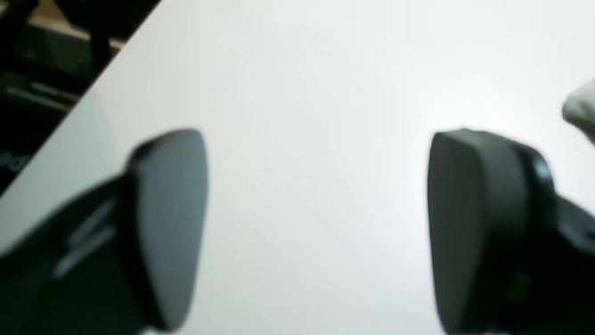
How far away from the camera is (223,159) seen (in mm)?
316

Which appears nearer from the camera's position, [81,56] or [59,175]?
[59,175]

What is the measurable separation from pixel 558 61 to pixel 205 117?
0.238m

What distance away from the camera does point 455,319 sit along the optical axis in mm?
87

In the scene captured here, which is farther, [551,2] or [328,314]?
[551,2]

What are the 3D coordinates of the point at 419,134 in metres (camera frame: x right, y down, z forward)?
(0.076, -0.021, 0.299)

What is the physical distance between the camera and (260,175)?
0.995ft

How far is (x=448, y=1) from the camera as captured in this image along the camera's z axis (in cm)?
36.1

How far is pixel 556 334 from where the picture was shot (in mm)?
75

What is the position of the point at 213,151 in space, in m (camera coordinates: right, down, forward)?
(-0.055, -0.010, 0.321)

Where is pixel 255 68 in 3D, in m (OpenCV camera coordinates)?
(-0.030, -0.072, 0.357)

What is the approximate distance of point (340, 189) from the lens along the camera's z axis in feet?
0.942

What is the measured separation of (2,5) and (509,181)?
4.325ft

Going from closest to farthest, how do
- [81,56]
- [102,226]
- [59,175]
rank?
[102,226]
[59,175]
[81,56]

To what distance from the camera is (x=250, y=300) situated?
0.258m

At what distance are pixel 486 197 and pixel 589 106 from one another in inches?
9.40

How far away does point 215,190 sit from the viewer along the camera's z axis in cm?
30.3

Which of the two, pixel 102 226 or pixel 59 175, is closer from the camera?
pixel 102 226

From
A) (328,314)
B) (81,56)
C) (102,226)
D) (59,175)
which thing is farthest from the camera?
(81,56)

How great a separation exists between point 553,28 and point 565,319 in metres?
0.312

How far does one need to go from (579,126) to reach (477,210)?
0.246 metres

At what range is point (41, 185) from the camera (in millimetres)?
329

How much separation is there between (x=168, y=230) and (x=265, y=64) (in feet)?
0.908
